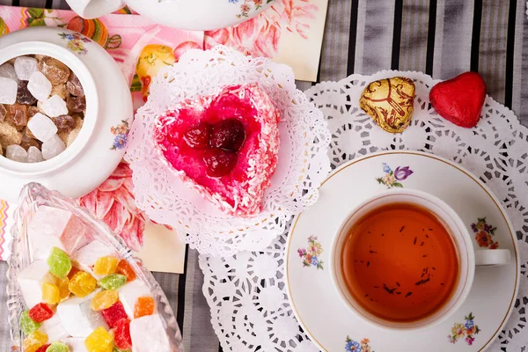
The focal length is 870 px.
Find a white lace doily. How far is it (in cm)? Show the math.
Location: (287, 174)
Endpoints: (204, 252), (253, 60)
Size in pixels = √((253 - 204)² + (252 - 60)²) = 198 px
True size ≈ 12.8 cm
Depth = focal length × true size / size in pixels = 870 × 12.8 / 198 = 56.2 cm
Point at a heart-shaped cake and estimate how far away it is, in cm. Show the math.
Location: (223, 145)
Endpoints: (193, 101), (261, 209)
Size in pixels = √((261 - 193)² + (209 - 101)²) = 128 px
True size ≈ 8.0 cm
Depth = focal length × true size / size in pixels = 870 × 8.0 / 128 = 54.4 cm
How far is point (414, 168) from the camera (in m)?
0.549
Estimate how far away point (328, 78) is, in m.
0.581
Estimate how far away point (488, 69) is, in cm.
57.6
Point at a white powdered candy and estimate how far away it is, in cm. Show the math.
Location: (55, 231)
Endpoints: (27, 232), (84, 231)
Size in pixels = √((84 - 27)² + (232 - 231)²) = 57 px
True size ≈ 3.5 cm
Depth = focal length × true size / size in pixels = 870 × 3.5 / 57 = 53.4 cm
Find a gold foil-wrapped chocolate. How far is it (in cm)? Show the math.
Location: (389, 103)
Endpoints: (379, 79), (402, 131)
Size in pixels = √((402 - 379)² + (131 - 79)²) = 57 px
True size ≈ 3.6 cm
Depth = focal length × true size / size in pixels = 870 × 3.6 / 57 = 54.9 cm
